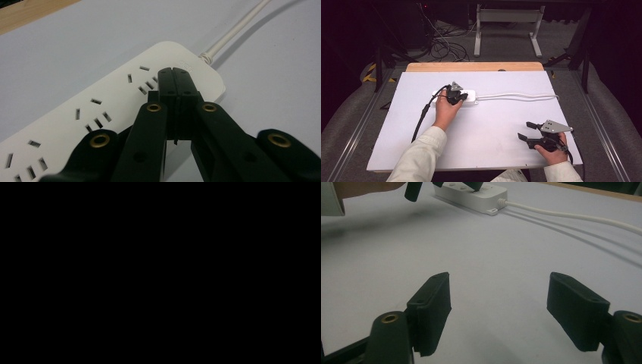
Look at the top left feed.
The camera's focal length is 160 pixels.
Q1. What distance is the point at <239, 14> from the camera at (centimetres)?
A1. Somewhere near 21.5 cm.

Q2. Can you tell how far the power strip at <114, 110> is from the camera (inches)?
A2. 4.2 in or so.

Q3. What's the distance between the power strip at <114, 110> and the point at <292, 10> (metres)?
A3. Straight line: 0.265 m.

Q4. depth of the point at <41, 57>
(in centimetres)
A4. Its depth is about 17.6 cm.

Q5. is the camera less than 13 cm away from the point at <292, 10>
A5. no

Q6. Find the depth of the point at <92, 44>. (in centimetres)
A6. Looks like 18.8 cm.

